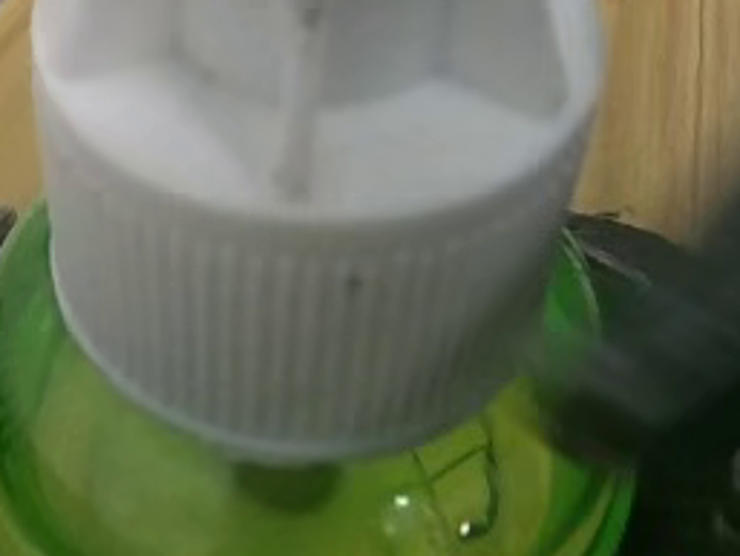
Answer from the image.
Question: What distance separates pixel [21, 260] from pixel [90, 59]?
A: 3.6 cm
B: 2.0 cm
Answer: B

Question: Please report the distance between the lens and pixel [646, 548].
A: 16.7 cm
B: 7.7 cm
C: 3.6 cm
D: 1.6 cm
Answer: B

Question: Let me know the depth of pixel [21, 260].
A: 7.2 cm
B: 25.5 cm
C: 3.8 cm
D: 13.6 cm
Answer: A

